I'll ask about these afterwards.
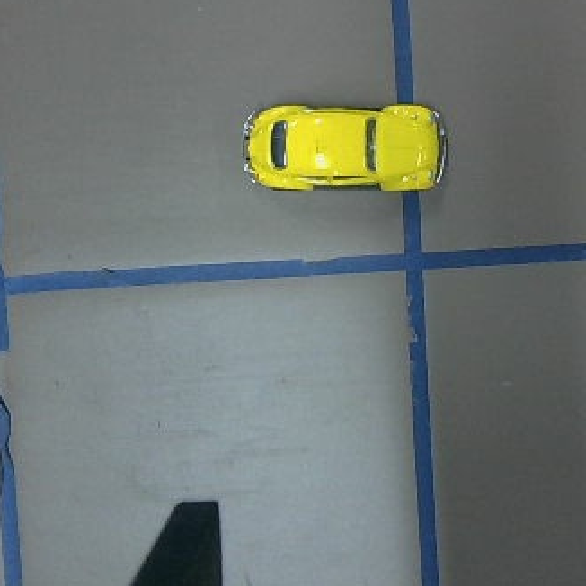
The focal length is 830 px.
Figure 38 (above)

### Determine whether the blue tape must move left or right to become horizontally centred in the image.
left

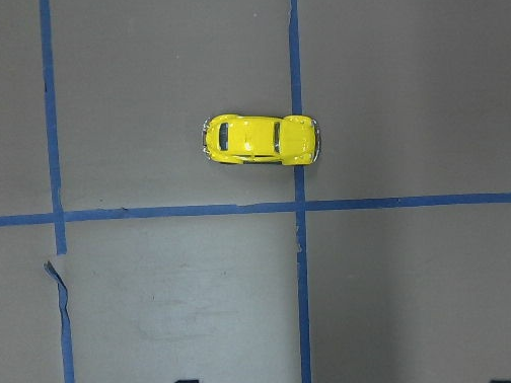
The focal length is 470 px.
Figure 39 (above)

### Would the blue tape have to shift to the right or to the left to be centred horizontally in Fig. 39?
right

